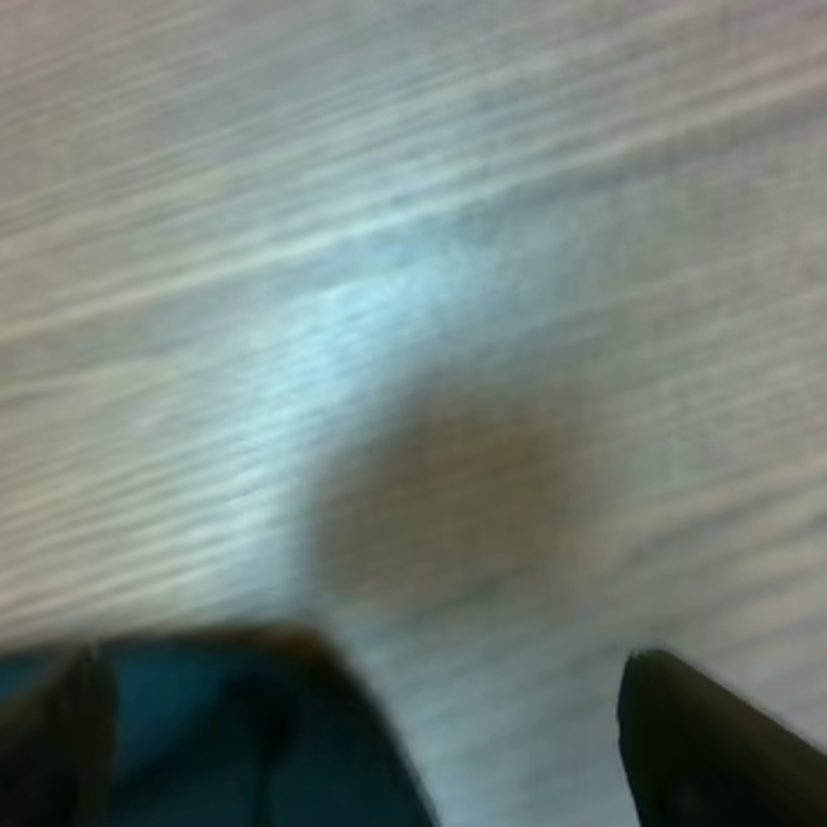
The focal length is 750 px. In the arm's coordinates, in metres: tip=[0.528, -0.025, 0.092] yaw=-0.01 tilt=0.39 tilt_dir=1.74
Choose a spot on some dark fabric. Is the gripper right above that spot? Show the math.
Dark fabric: pixel (258, 747)
Going straight down, the gripper lands at: (395, 529)
Offset right in the image ≈ -0.034 m
Offset up in the image ≈ -0.055 m
Image right, in the arm's axes = (cos(yaw), sin(yaw)) = (cos(-0.01), sin(-0.01)) = (1.000, -0.010)
Image up, in the arm's axes = (-sin(yaw), cos(yaw)) = (0.010, 1.000)
Move = offset right * image right + offset up * image up = -0.034 * (1.000, -0.010) + (-0.055) * (0.010, 1.000) = (-0.035, -0.055) m
Goal = tip + move = (0.528, -0.025) + (-0.035, -0.055) = (0.493, -0.080) m
Length of the move = sqrt((-0.035)^2 + (-0.055)^2) = 0.065 m
Lined up (within 0.02 m)? 0.065 >= 0.02, so no
